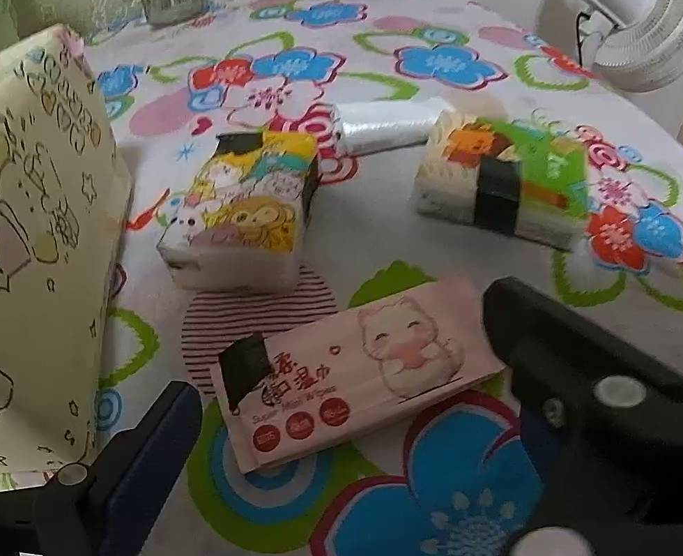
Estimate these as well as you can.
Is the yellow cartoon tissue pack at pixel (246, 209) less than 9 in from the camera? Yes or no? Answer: Yes
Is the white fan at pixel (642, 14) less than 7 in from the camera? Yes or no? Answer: No
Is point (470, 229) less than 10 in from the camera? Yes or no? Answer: Yes
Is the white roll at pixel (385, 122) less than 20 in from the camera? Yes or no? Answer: Yes
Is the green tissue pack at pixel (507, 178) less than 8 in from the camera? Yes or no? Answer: Yes
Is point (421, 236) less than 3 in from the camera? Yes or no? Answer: No
